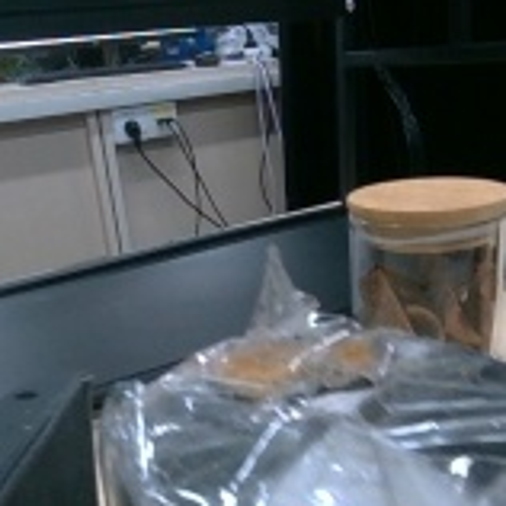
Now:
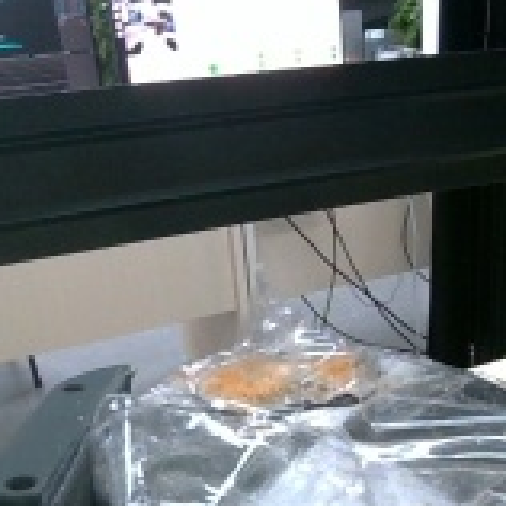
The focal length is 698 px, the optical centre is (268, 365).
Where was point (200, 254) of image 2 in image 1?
[67, 200]
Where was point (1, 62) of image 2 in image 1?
out of view
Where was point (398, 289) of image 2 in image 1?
hidden
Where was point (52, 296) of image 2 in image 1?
out of view
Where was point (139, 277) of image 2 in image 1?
[7, 223]
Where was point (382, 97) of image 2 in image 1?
out of view
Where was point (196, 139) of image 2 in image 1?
out of view
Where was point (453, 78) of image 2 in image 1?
out of view
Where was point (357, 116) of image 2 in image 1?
out of view
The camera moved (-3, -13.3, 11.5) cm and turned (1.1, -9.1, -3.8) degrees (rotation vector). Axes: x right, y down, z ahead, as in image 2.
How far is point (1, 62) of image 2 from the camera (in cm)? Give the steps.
Match in image 1: out of view, so can't triangulate
Depth ≈ 159.1 cm
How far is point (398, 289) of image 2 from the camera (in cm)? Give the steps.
Match in image 1: hidden, so can't triangulate
Depth ≈ 229.3 cm
